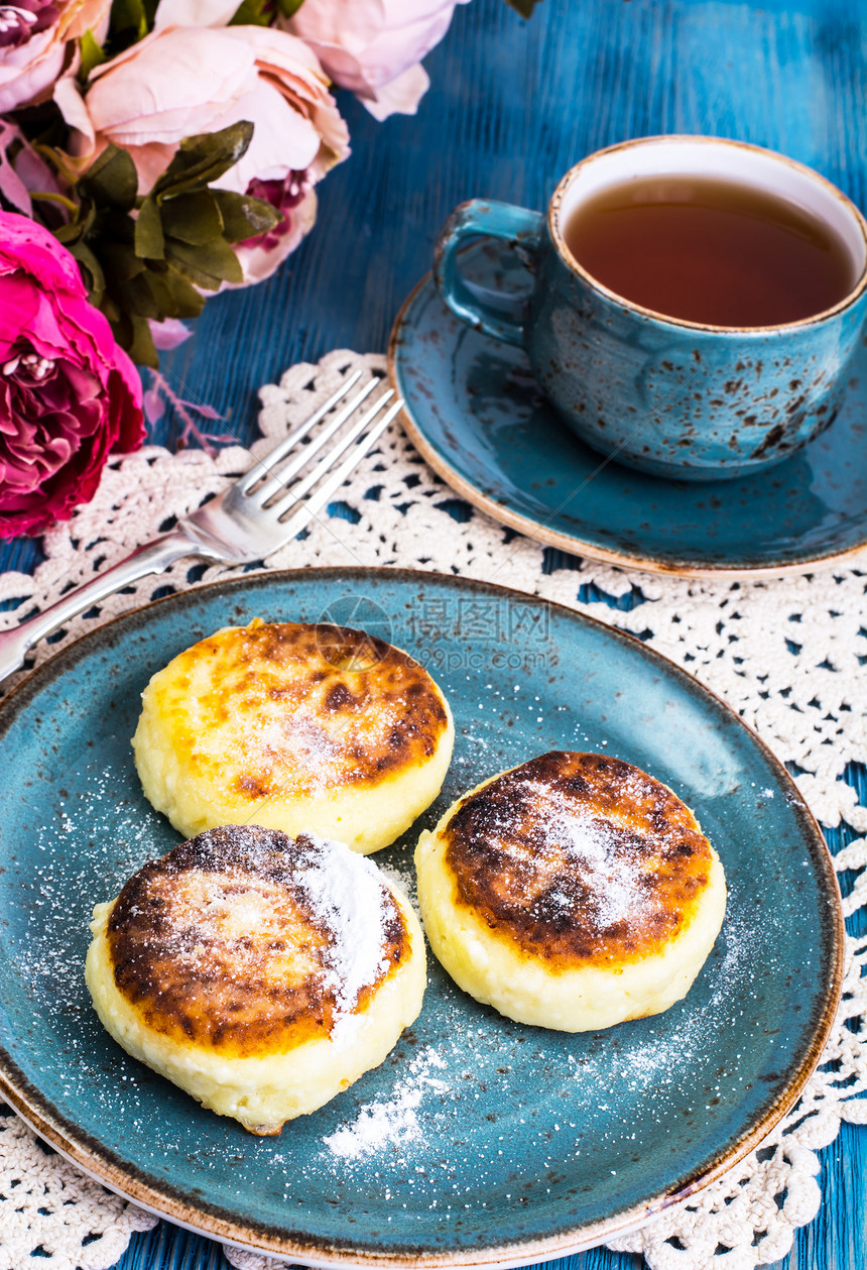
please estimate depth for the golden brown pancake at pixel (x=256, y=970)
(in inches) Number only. 16.0
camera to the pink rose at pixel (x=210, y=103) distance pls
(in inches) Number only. 18.4
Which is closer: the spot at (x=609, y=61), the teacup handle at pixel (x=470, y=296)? teacup handle at pixel (x=470, y=296)
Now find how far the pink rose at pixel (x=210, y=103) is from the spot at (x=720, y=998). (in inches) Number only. 9.8
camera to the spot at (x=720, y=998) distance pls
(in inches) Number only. 17.2
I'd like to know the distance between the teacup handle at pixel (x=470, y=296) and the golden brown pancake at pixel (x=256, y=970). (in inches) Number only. 9.2
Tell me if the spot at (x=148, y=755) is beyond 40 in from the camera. No
